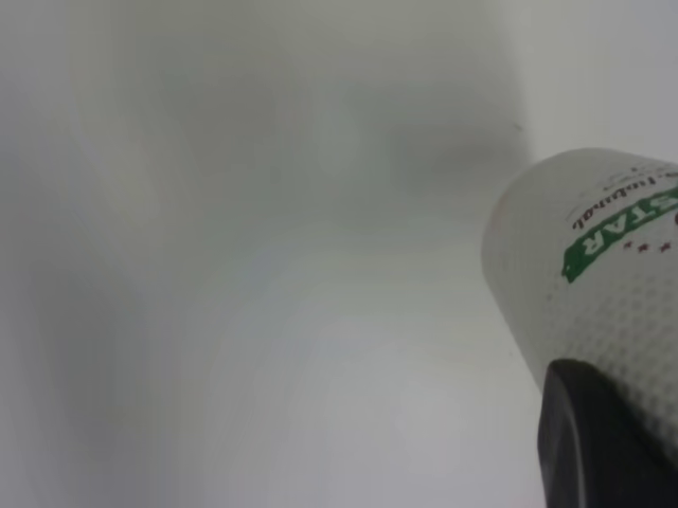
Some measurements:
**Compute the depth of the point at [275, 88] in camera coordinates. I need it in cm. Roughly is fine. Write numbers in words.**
Twenty-five centimetres

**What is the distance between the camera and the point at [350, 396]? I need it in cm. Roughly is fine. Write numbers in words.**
Twenty-eight centimetres

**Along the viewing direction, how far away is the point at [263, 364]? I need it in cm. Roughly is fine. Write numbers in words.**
Twenty-seven centimetres

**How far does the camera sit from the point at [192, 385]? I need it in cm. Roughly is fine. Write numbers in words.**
Twenty-seven centimetres

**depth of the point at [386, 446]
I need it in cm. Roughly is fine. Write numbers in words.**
Twenty-nine centimetres

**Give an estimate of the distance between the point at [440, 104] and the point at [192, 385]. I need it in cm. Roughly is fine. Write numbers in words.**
Fifteen centimetres

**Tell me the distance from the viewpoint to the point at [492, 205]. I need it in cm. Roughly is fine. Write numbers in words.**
Twenty-seven centimetres

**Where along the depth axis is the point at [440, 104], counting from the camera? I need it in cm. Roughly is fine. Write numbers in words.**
Twenty-six centimetres

